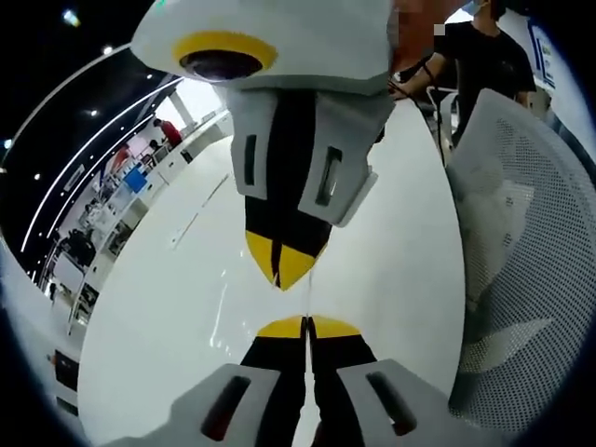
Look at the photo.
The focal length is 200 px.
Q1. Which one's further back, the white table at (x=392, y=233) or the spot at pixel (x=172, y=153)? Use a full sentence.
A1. Of the two, the white table at (x=392, y=233) and the spot at pixel (x=172, y=153), the farther is the spot at pixel (x=172, y=153).

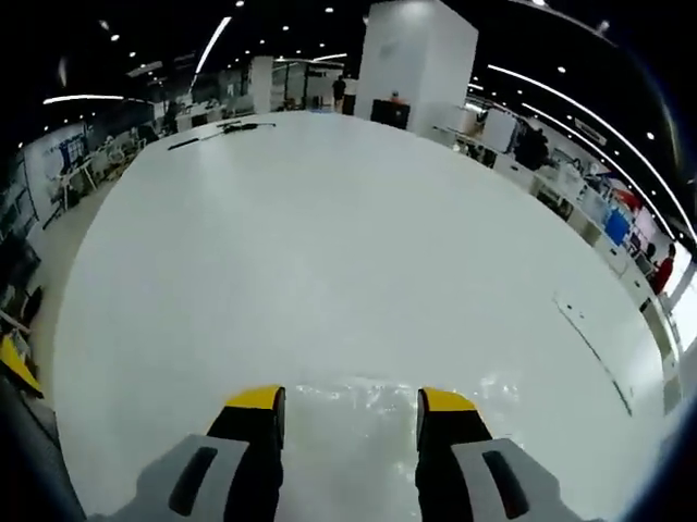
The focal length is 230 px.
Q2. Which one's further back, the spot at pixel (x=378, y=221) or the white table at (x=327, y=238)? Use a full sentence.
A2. Of the two, the spot at pixel (x=378, y=221) and the white table at (x=327, y=238), the farther is the spot at pixel (x=378, y=221).

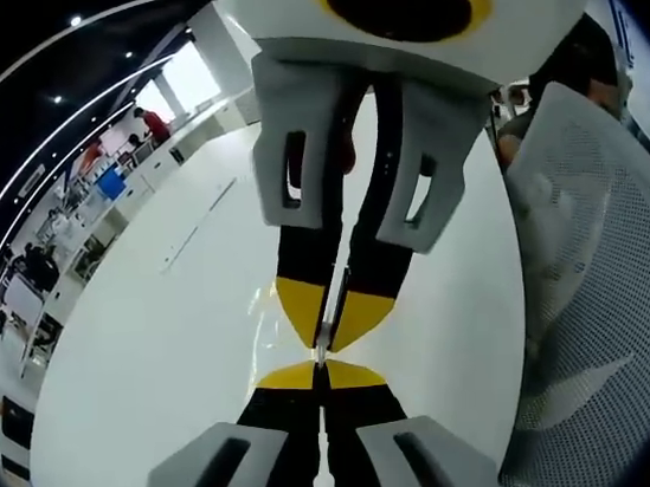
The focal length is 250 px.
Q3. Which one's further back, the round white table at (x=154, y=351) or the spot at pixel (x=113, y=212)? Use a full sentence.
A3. Of the two, the round white table at (x=154, y=351) and the spot at pixel (x=113, y=212), the farther is the spot at pixel (x=113, y=212).

